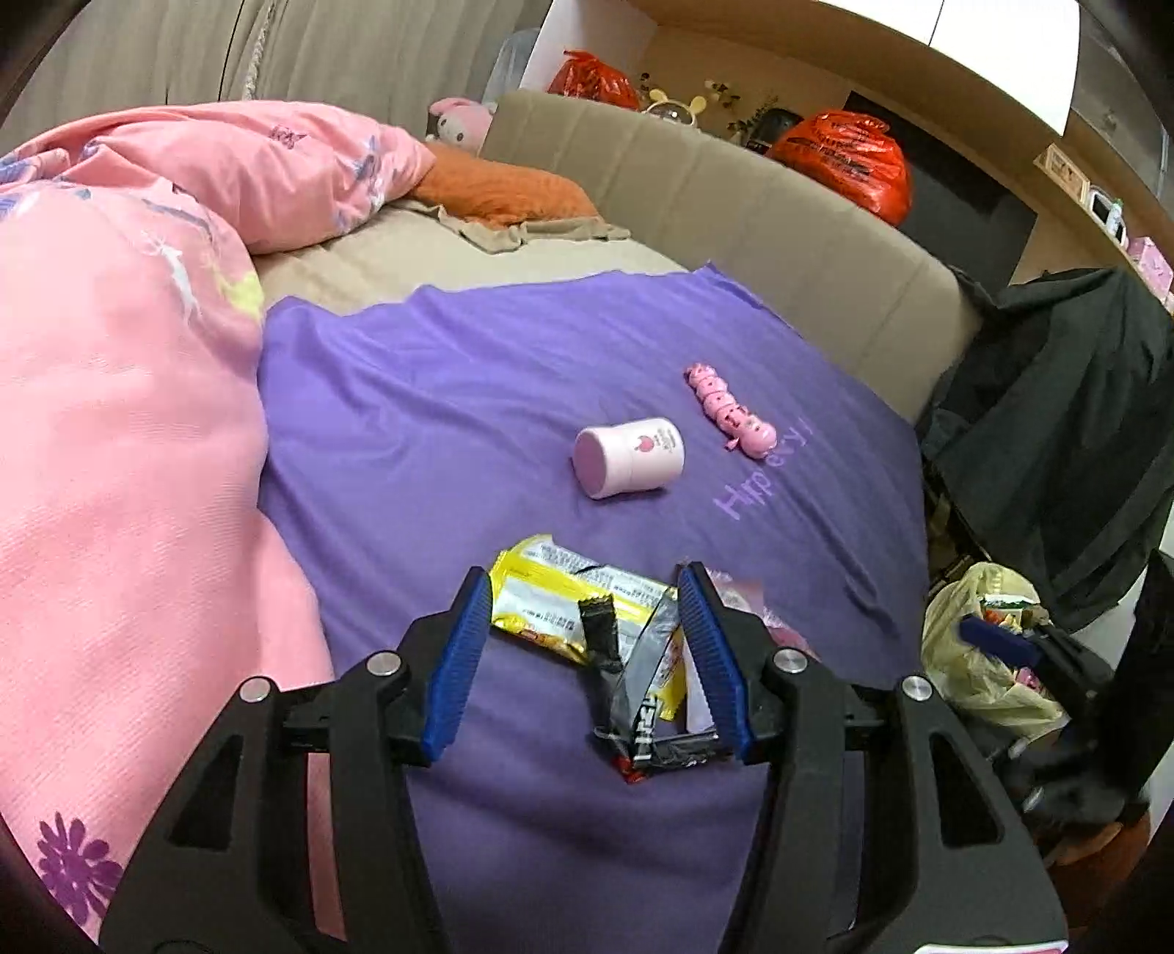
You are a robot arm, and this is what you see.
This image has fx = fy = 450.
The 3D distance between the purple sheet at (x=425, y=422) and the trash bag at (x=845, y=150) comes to 41.9 in.
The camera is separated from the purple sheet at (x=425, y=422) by 11.8 in.
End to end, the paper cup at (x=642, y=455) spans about 3.2 in.
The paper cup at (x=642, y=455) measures 1.9 in across.
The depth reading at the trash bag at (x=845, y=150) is 27.4 in.
